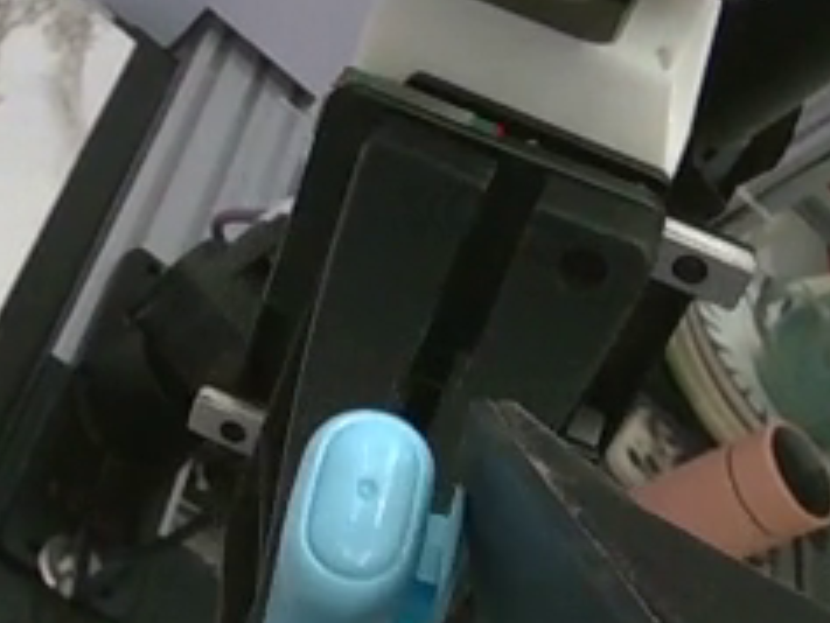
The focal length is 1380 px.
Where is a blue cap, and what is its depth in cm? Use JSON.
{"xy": [358, 505], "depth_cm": 13.2}
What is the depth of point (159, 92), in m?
0.817
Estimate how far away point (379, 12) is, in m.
0.240
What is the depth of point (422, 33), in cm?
23.8
